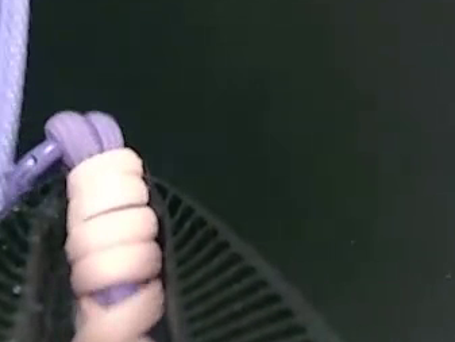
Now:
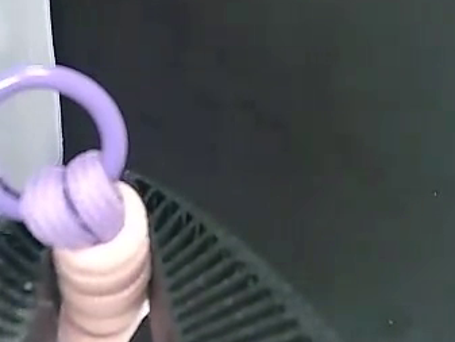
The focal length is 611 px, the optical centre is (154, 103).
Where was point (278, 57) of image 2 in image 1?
[211, 112]
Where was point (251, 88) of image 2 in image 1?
[186, 141]
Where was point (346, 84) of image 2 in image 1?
[272, 138]
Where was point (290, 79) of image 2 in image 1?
[222, 133]
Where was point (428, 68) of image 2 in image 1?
[344, 125]
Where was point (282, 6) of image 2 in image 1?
[214, 66]
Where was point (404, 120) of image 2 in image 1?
[324, 173]
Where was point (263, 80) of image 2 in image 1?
[198, 133]
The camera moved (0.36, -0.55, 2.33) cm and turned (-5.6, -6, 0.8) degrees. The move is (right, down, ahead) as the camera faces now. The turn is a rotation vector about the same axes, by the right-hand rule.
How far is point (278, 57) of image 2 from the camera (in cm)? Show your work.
Match in image 1: (211, 112)
Lens distortion: small
Corrected for the turn = (211, 112) rotated by (5.6, 6, -0.8) degrees = (276, 51)
Parallax in y = 51 - 57 = -6 px, too small to triangulate
Depth by eye: about 34.0 cm
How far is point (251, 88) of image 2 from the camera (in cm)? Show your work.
Match in image 1: (186, 141)
Lens distortion: small
Corrected for the turn = (186, 141) rotated by (5.6, 6, -0.8) degrees = (251, 80)
Parallax in y = 80 - 88 = -8 px, too small to triangulate
Depth by eye: about 33.5 cm
